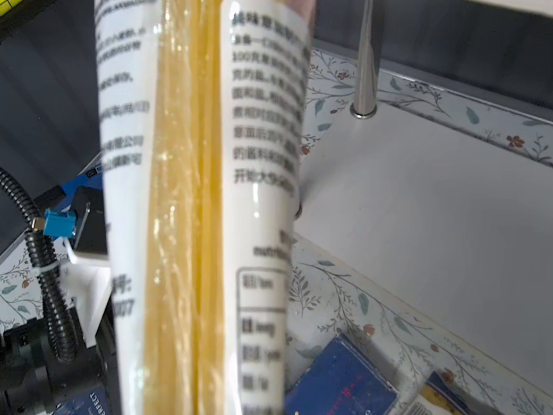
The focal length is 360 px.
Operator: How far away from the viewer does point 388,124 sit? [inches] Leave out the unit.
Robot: 18
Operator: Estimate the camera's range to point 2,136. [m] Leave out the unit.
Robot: 0.46
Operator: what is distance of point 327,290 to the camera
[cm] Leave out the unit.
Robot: 43
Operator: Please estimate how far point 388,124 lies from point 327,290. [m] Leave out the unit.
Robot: 0.20
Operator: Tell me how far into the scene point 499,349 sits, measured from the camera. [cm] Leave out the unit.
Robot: 34
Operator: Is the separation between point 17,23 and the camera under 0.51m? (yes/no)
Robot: yes
